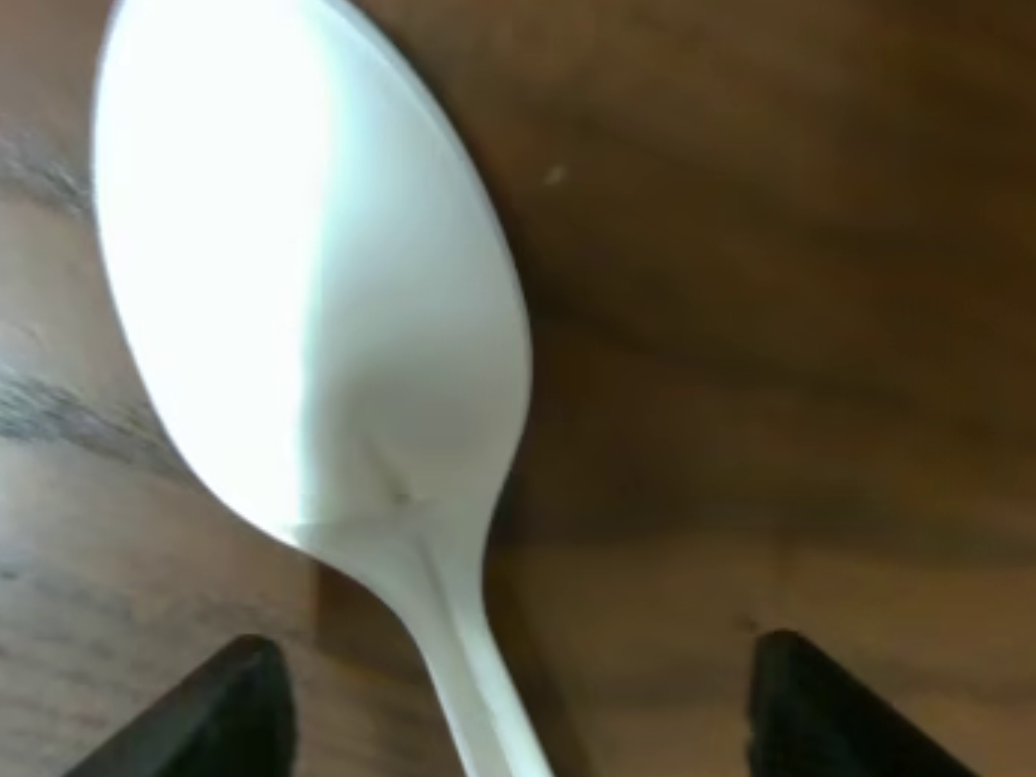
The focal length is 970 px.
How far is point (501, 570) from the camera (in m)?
0.108
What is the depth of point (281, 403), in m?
0.097
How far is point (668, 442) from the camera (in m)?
0.107
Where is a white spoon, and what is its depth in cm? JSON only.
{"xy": [305, 242], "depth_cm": 9.3}
